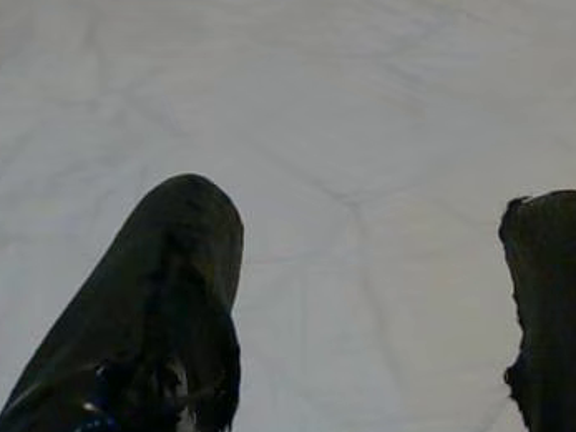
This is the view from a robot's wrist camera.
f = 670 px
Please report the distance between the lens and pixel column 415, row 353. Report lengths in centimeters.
Around 27.9 centimeters.
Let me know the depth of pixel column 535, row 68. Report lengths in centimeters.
39.3 centimeters, roughly.
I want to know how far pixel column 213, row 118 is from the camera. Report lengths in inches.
It's about 16.5 inches away.
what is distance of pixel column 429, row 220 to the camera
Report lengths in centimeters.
Estimated at 32.6 centimeters.
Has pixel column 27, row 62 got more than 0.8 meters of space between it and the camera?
nope
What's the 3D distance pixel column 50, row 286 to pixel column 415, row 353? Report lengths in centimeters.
Around 17.8 centimeters.
